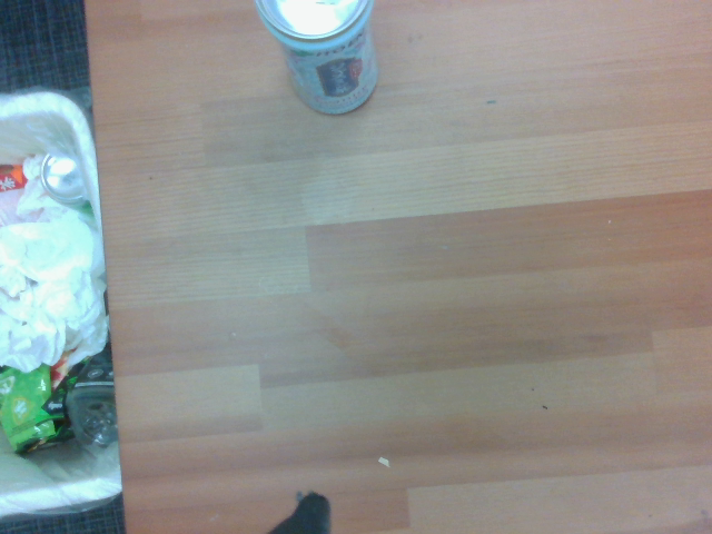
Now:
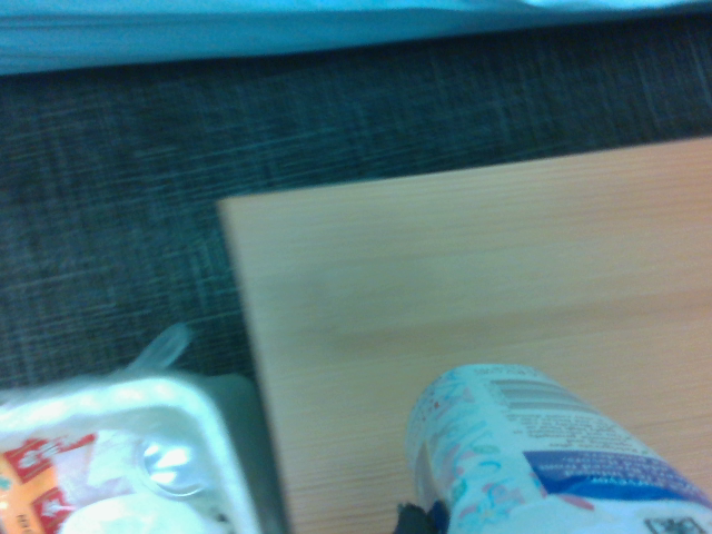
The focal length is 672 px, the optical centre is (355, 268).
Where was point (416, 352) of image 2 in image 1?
[184, 34]
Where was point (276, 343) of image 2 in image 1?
[92, 24]
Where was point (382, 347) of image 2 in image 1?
[161, 30]
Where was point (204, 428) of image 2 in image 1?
[76, 130]
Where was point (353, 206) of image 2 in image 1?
out of view
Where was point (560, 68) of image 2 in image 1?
out of view
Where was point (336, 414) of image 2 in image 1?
[130, 73]
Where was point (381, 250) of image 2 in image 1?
out of view
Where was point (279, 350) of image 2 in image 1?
[94, 29]
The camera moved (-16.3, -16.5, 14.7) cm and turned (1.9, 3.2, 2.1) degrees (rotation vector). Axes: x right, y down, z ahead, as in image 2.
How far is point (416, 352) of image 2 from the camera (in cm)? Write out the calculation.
Same point in image 1: (184, 34)
Lens distortion: small
With the camera's turn undone = (184, 34) rotated by (-1.9, -3.2, -2.1) degrees = (137, 62)
Parallax in y = 62 - 352 = -290 px
Pixels from centre = 62 - 268 = -206 px
Depth = (focal length * move down - pixels from centre * move ahead) / parallax = (672 * (-16.5) - (-206) * 14.7) / (-290) = (-11088 - (-3028.2)) / (-290) = -8059.8 / (-290) = 27.8 cm
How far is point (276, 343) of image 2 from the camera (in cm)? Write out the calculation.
Same point in image 1: (92, 24)
Lens distortion: small
With the camera's turn undone = (92, 24) rotated by (-1.9, -3.2, -2.1) degrees = (42, 54)
Parallax in y = 54 - 343 = -289 px
Pixels from centre = 54 - 268 = -214 px
Depth = (focal length * move down - pixels from centre * move ahead) / parallax = (672 * (-16.5) - (-214) * 14.7) / (-289) = (-11088 - (-3145.8)) / (-289) = -7942.2 / (-289) = 27.5 cm
